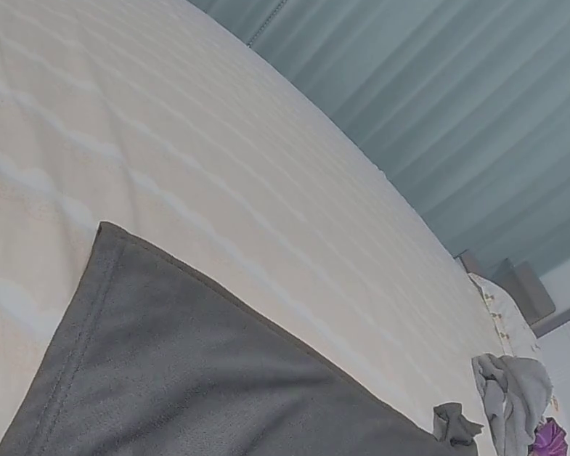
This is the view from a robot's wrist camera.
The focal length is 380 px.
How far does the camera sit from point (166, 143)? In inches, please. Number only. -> 13.6
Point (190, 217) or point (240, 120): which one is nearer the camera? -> point (190, 217)
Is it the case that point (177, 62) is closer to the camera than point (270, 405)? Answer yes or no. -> no
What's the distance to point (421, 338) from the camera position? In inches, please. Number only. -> 21.8
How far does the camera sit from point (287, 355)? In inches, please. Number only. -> 10.2
